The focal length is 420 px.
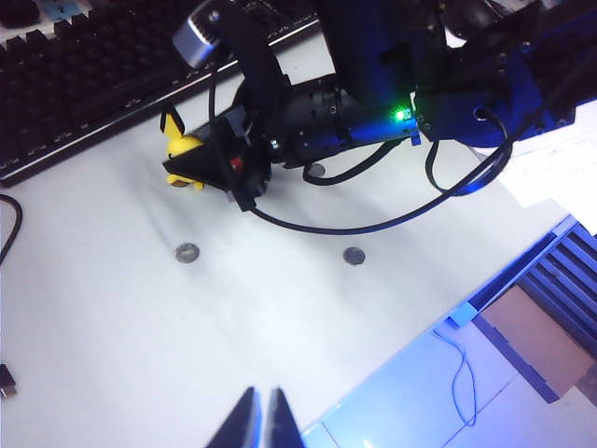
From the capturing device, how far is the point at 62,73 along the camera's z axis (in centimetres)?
39.6

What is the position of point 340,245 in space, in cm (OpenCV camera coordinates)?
(2.9, 1.8, 36.8)

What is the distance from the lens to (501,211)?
0.417 meters

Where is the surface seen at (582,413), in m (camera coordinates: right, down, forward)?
(0.674, 0.459, 1.033)

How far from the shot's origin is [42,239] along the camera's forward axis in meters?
0.336

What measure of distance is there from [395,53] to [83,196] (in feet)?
0.919

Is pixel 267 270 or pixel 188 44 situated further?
pixel 267 270

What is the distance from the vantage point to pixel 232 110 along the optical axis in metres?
0.335

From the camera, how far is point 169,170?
0.344 meters

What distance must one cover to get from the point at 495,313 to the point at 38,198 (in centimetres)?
105.8

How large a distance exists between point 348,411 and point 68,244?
2.657 ft

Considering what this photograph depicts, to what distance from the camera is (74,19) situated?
43.2cm

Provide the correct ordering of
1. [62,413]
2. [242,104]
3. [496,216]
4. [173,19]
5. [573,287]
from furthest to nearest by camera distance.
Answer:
[573,287] → [173,19] → [496,216] → [242,104] → [62,413]

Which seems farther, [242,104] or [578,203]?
[578,203]

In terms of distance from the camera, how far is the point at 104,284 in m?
0.321

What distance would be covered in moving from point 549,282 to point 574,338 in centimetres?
16.4

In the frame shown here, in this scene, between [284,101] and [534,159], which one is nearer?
[284,101]

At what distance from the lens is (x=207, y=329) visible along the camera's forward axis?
31.0 cm

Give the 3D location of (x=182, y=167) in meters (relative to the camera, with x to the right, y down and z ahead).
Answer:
(-0.099, -0.046, 0.339)

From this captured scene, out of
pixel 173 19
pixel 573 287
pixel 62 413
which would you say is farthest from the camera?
pixel 573 287

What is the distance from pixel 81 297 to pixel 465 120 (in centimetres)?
29.0

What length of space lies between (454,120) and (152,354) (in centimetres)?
25.1

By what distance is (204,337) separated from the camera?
0.307 meters
